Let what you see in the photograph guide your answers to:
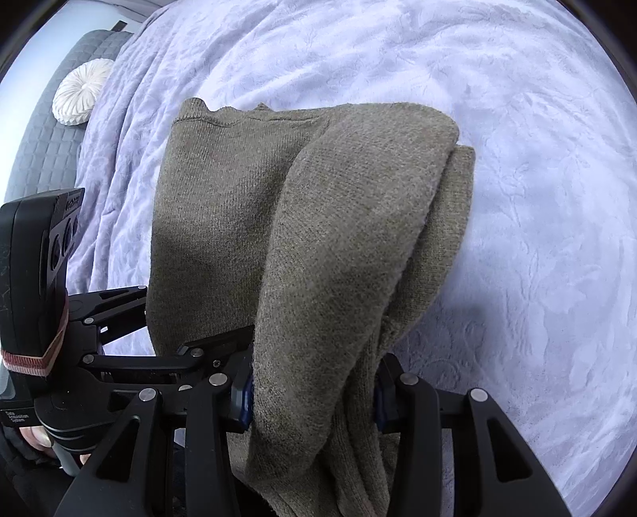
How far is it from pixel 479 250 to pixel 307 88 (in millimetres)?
212

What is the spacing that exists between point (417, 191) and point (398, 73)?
0.168 meters

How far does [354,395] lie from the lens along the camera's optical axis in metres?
0.082

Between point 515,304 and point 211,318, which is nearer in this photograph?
point 515,304

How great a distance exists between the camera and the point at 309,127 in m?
0.147

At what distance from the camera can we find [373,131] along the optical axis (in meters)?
0.088

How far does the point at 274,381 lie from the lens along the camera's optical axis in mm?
79

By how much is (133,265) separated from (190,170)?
0.301m

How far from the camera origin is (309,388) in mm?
75

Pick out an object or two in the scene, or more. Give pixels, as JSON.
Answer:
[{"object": "grey quilted cushion", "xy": [43, 151]}, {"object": "pale bedspread", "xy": [537, 198]}, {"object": "round white pleated pillow", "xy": [81, 93]}]

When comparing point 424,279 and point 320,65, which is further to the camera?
point 320,65

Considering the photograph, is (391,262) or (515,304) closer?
(391,262)

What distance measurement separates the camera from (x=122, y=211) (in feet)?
1.206

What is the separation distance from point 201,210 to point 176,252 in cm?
3.2

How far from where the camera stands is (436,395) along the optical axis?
0.230 feet

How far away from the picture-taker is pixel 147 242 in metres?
0.317

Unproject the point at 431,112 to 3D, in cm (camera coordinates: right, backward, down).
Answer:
(5.3, -8.5, -7.1)

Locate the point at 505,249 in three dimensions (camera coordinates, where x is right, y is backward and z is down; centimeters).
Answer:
(11.4, -11.4, -1.2)
